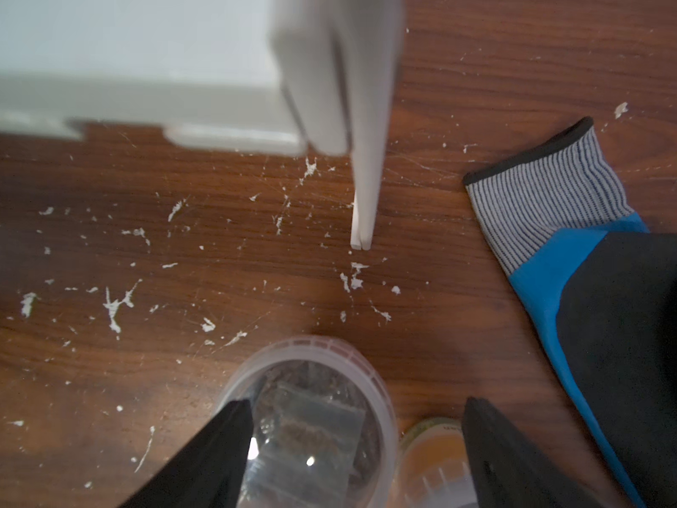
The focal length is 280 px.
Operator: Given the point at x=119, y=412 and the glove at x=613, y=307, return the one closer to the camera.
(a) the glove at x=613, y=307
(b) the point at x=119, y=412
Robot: (a) the glove at x=613, y=307
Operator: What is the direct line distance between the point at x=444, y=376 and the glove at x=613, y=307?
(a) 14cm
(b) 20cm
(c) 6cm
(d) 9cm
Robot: (d) 9cm
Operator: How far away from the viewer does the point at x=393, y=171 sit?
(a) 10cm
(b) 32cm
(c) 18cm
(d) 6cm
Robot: (c) 18cm
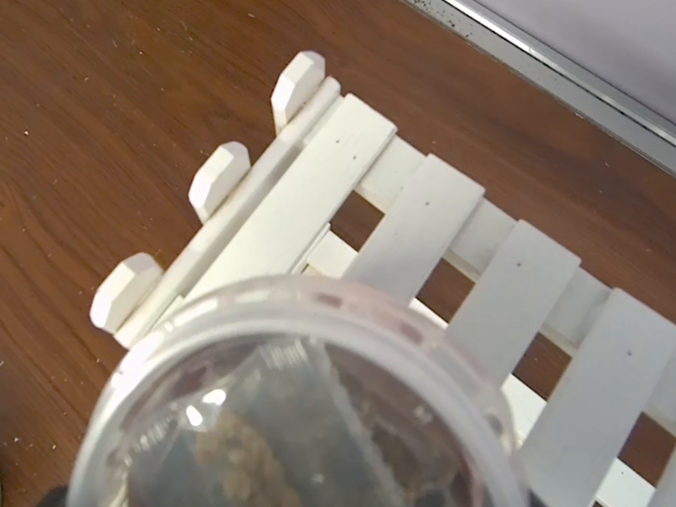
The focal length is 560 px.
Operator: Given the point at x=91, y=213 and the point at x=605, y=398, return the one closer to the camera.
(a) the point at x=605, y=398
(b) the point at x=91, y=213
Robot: (a) the point at x=605, y=398
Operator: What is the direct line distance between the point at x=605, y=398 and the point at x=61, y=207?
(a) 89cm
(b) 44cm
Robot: (b) 44cm
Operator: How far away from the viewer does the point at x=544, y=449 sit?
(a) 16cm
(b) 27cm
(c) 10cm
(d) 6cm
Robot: (a) 16cm
